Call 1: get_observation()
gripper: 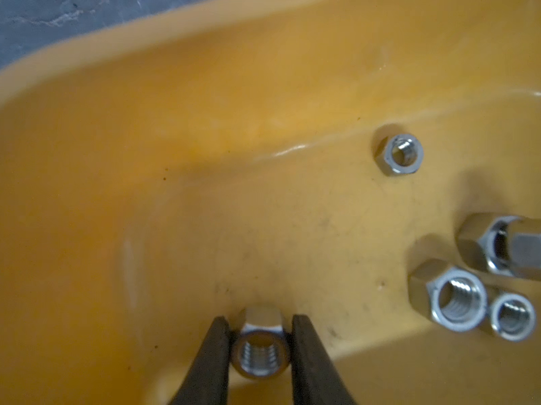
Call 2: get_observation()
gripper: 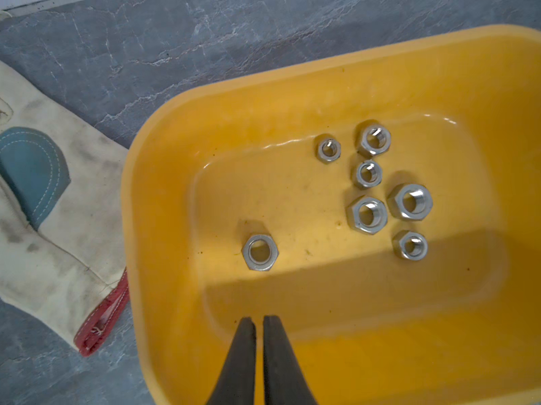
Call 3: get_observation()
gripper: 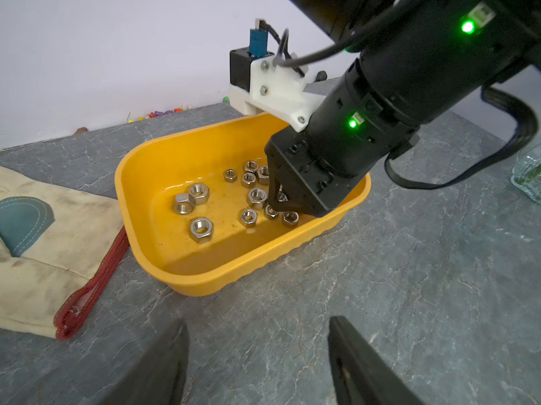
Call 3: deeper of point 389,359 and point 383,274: point 383,274
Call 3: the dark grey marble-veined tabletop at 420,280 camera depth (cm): 26
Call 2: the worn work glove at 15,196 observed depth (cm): 16
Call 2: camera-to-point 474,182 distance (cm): 18
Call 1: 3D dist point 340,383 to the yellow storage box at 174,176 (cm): 9
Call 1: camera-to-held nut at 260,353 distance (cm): 9
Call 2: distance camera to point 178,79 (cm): 19
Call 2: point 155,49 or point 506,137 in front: point 506,137
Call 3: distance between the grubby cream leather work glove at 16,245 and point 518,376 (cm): 48
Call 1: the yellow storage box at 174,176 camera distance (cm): 9
